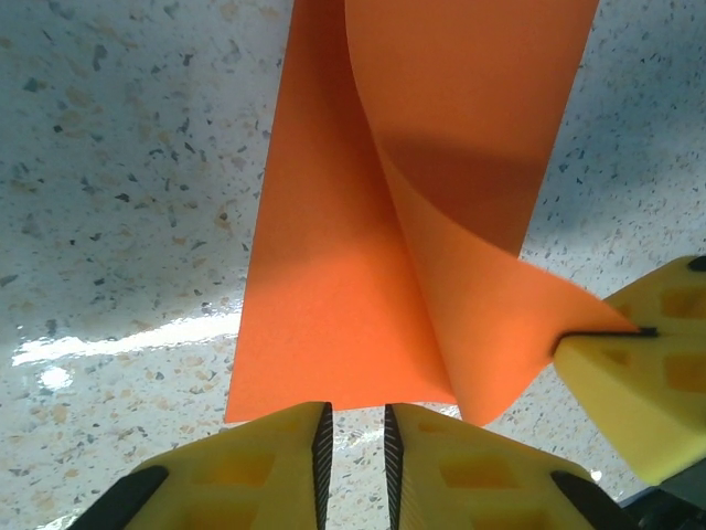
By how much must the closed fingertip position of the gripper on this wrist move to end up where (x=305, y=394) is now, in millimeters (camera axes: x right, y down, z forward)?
(-17, 9, 50)

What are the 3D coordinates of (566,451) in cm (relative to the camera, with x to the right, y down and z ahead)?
(12.0, 10.5, 23.9)

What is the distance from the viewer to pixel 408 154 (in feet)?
0.42

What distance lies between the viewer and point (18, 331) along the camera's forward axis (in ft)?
0.32

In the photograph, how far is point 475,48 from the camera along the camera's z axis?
0.13 meters

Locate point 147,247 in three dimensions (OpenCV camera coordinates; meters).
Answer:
(-0.050, -0.004, 0.105)

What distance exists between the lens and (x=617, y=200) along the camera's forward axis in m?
0.18

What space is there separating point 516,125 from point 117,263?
12.7 cm

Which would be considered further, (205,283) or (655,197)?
(655,197)

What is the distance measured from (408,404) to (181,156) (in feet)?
0.25

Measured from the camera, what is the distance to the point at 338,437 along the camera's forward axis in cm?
15.6

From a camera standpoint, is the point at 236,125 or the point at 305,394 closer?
the point at 236,125

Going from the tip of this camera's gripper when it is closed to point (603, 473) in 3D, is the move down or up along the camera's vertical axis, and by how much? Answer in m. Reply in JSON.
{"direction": "down", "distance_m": 0.099}

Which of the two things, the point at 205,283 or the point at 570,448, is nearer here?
the point at 205,283

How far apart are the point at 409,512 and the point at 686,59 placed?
7.99 inches

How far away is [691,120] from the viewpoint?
0.18 m

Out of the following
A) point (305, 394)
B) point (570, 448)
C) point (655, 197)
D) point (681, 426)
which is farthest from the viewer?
point (570, 448)

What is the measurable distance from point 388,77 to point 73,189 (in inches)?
3.27

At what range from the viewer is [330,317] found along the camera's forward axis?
136 millimetres

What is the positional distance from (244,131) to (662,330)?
0.11 meters

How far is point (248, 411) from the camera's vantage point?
0.442ft

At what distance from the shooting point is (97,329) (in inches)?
4.18

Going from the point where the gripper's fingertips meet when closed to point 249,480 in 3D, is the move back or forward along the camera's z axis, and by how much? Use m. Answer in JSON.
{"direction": "back", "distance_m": 0.021}

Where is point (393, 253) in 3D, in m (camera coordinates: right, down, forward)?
(0.013, -0.004, 0.138)

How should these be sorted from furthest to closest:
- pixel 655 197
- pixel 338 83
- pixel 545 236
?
1. pixel 655 197
2. pixel 545 236
3. pixel 338 83

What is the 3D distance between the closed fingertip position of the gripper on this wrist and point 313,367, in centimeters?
4.9
